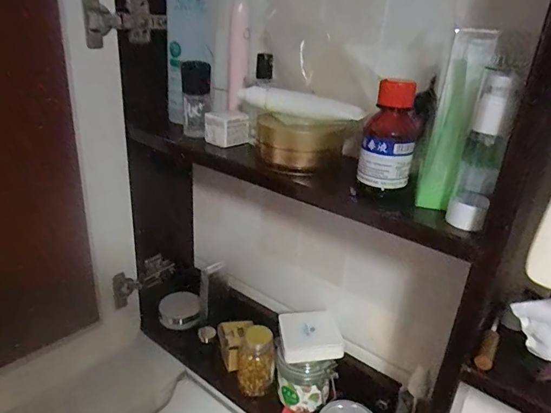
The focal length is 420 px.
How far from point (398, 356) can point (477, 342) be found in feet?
0.668

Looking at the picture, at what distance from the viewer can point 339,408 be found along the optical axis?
1.757 feet

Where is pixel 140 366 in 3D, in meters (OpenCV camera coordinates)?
(-0.235, 0.280, 0.741)

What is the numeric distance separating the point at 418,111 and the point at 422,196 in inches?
3.58

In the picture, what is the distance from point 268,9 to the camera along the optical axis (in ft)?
1.615

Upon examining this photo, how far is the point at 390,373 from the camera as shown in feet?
1.804

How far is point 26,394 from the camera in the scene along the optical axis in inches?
22.26

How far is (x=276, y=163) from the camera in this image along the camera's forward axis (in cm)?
43.8

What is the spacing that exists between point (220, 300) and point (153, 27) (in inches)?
16.05

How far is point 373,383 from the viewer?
540 mm

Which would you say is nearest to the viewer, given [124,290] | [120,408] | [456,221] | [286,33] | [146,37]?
[456,221]

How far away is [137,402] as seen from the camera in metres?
0.785

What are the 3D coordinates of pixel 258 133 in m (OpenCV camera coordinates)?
(-0.017, -0.077, 0.448)

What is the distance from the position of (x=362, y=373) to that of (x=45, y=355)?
1.404ft

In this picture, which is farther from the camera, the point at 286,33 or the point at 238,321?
the point at 238,321

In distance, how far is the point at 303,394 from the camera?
1.791ft

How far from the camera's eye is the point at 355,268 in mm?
527

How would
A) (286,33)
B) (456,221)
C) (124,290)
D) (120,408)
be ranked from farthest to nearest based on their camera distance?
(120,408), (124,290), (286,33), (456,221)

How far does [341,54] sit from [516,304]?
29.6 centimetres

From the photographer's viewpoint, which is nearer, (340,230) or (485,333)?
(485,333)

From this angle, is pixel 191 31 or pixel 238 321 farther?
pixel 238 321

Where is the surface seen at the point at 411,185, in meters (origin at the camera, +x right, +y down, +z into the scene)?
(0.121, -0.019, 0.377)

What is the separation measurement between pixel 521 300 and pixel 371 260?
193 mm
